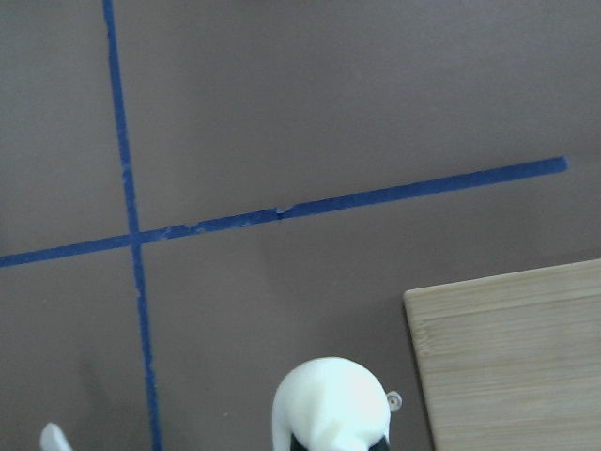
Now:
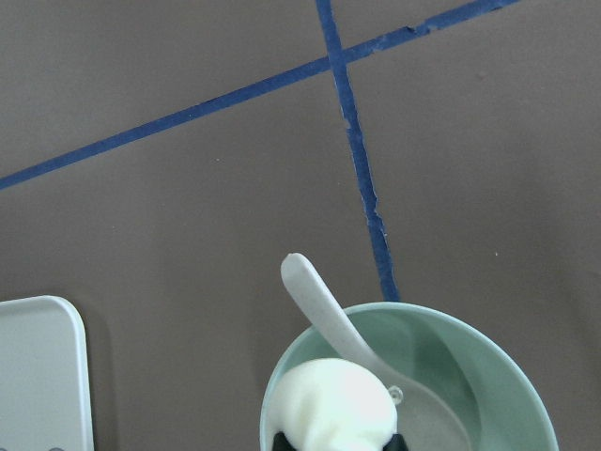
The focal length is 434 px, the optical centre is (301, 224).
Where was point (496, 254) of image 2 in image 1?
[225, 413]
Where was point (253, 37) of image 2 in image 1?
[76, 205]
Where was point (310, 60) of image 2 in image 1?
[116, 235]
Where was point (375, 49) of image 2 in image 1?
[162, 237]
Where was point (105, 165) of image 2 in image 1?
out of view
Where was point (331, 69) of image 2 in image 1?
[129, 246]
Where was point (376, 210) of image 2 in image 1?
[151, 366]
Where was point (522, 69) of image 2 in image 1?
[256, 277]
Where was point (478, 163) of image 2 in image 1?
[221, 343]
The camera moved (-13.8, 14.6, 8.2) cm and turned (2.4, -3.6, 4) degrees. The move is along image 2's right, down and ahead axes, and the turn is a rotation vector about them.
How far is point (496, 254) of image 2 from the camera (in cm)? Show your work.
Match in image 1: (225, 413)
Lens distortion: small
Corrected for the turn = (225, 413) rotated by (-2.4, 3.6, -4) degrees = (266, 437)
Shift in x = 266 - 496 = -230 px
Pixels from centre = 266 - 301 = -35 px
Depth = (focal length * move right - pixels from centre * move ahead) / shift = (434 * (-13.8) - (-35) * 8.2) / (-230) = (-5989.2 - (-287)) / (-230) = -5702.2 / (-230) = 24.8 cm
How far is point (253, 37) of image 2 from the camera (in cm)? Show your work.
Match in image 1: (76, 205)
Lens distortion: small
Corrected for the turn = (76, 205) rotated by (-2.4, 3.6, -4) degrees = (109, 238)
Shift in y = 238 - 37 = 201 px
Pixels from centre = 238 - 224 = 14 px
Depth = (focal length * move down - pixels from centre * move ahead) / shift = (434 * 14.6 - 14 * 8.2) / 201 = (6336.4 - 114.8) / 201 = 6221.6 / 201 = 31.0 cm
